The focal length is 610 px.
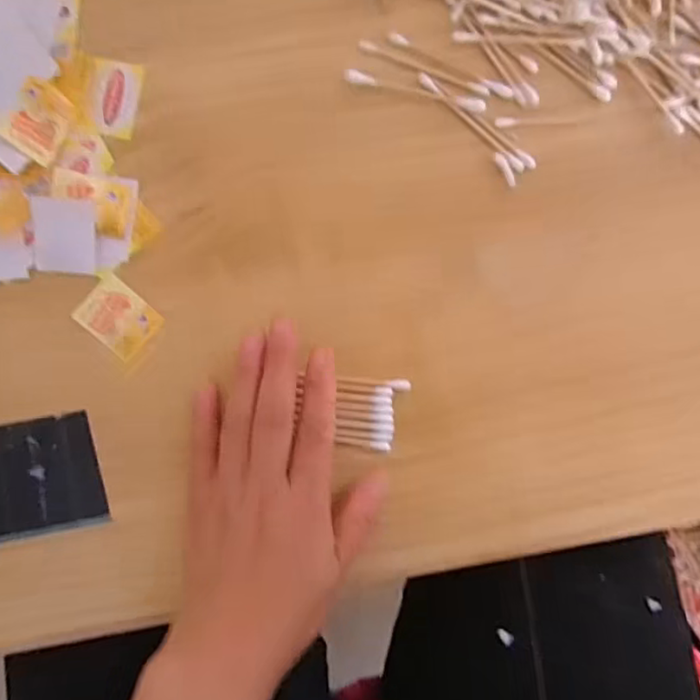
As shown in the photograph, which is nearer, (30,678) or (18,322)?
(18,322)

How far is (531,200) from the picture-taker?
0.322 m

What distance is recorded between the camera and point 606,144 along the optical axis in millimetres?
324

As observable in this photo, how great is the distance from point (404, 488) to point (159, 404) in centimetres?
13.4

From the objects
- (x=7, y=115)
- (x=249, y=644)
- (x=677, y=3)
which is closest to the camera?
(x=249, y=644)

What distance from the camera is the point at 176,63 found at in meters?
0.309

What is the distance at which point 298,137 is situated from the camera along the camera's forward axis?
1.016 ft

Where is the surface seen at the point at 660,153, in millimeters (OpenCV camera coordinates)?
(162, -104, 329)

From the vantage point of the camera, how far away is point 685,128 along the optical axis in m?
0.330

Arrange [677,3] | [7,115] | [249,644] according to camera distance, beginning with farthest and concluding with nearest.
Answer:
1. [677,3]
2. [7,115]
3. [249,644]

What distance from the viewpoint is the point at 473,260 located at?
321 mm

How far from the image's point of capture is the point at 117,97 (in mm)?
307

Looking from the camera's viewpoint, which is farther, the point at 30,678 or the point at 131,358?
the point at 30,678

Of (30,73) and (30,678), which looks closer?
(30,73)

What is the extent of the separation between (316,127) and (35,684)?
1.164ft

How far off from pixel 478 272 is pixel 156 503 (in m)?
0.208

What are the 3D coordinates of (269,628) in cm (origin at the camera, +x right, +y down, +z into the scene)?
(-3.6, 12.2, 26.8)

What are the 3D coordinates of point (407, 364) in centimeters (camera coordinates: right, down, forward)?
(2.9, 0.7, 32.3)

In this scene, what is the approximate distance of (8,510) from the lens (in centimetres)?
30.7

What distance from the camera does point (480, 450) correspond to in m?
0.323

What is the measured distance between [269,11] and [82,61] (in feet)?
0.335

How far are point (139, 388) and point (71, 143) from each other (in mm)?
131

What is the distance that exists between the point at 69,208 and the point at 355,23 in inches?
6.95
